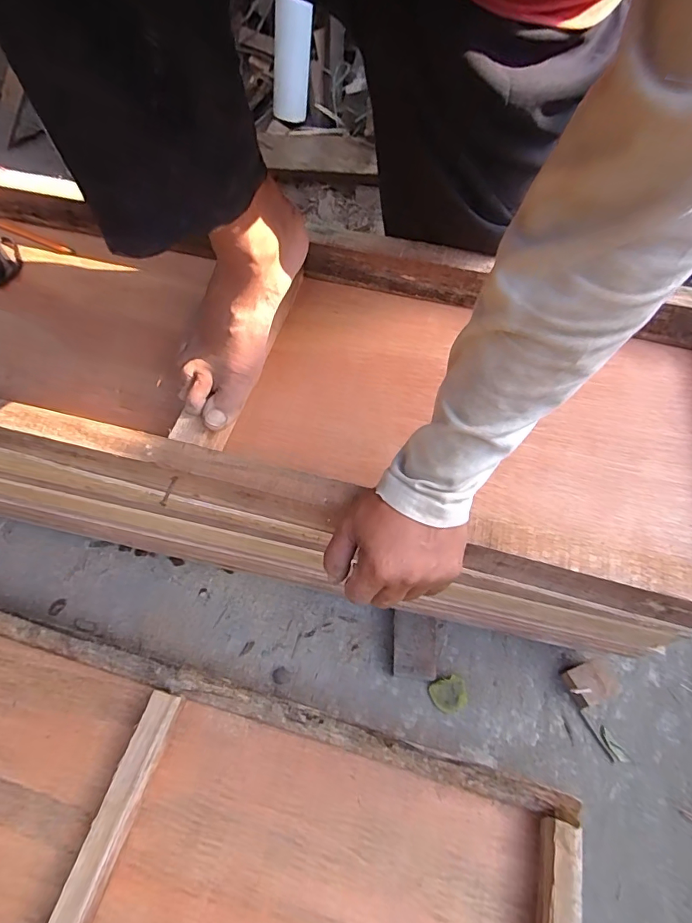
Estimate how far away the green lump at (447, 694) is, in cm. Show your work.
Edge pixels: (427, 693), (466, 693)
True size ≈ 6.5 cm
Apparent size = 466 - 427 = 39 px
Focal length ≈ 460 px
Depth = focal length · true size / apparent size = 460 · 6.5 / 39 = 76.7 cm
